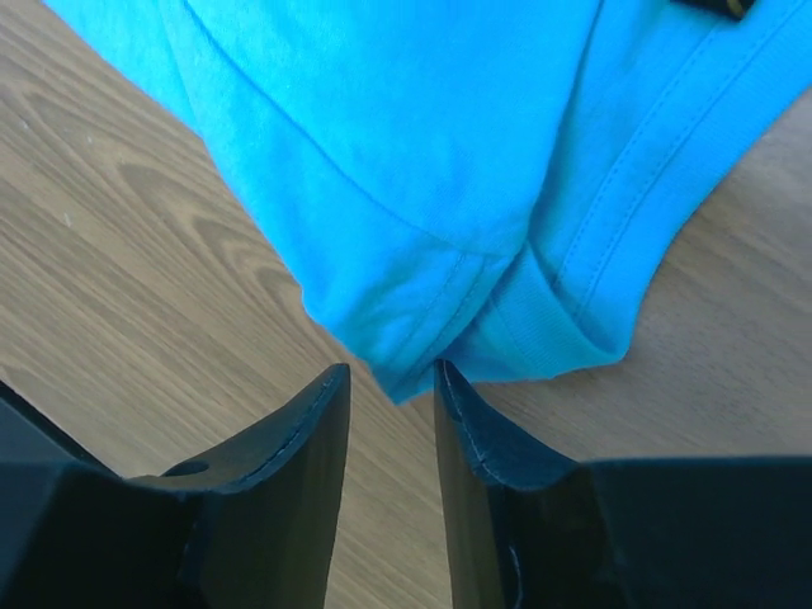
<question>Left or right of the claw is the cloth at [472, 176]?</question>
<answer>Right.</answer>
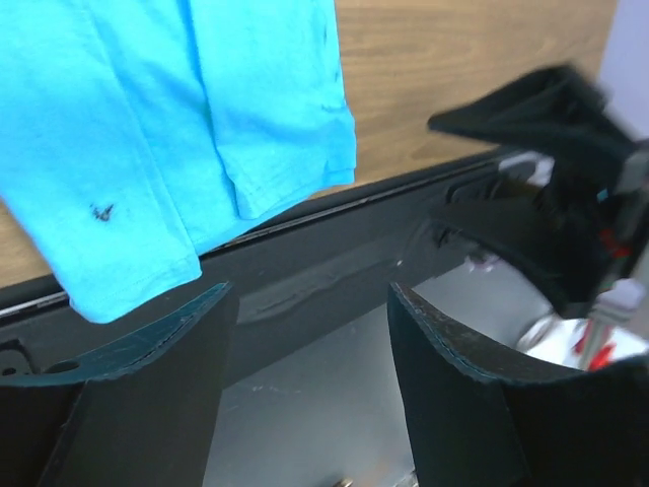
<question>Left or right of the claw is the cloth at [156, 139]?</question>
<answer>Left.</answer>
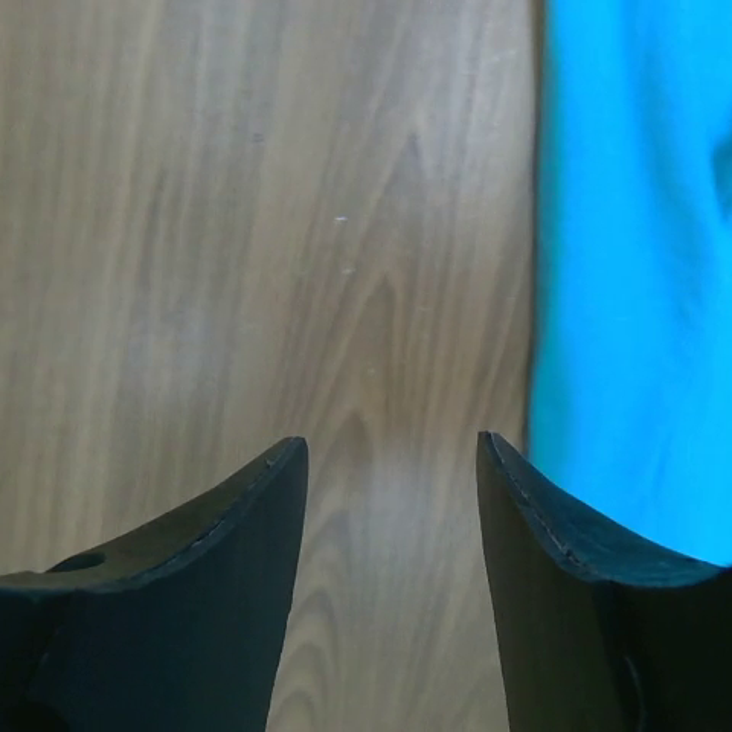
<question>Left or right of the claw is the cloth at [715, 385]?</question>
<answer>Right.</answer>
